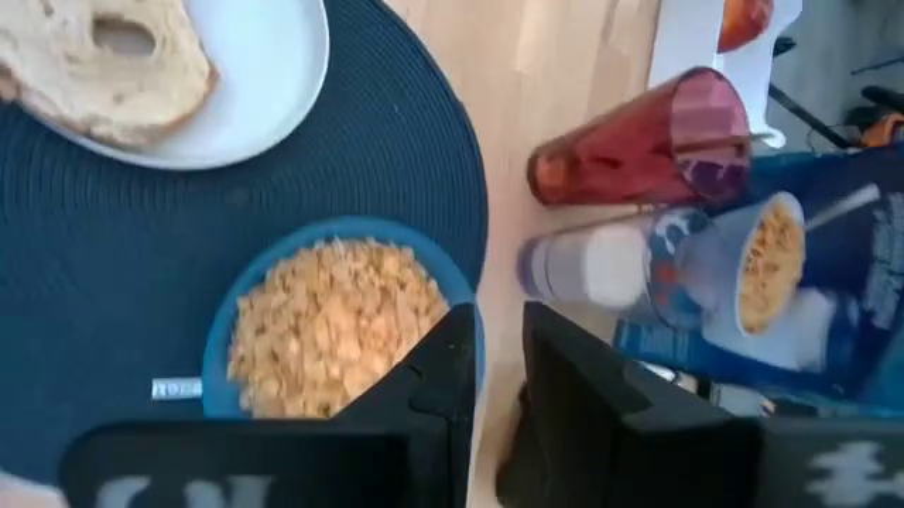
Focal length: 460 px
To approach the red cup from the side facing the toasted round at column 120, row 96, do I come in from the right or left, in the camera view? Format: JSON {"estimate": "left"}
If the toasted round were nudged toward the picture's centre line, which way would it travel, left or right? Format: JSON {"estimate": "right"}
